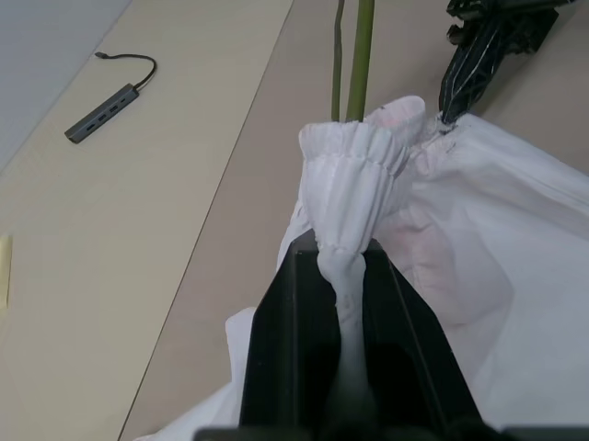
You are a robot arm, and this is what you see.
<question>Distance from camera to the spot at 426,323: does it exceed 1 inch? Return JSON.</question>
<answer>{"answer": true}</answer>
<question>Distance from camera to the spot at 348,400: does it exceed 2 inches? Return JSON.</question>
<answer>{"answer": true}</answer>
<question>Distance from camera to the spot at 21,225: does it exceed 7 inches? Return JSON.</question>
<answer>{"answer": true}</answer>
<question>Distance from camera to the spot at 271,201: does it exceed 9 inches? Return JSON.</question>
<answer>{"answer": true}</answer>
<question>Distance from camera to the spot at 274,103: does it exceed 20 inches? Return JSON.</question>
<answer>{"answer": false}</answer>
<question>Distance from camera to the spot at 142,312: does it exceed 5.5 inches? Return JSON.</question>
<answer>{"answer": true}</answer>
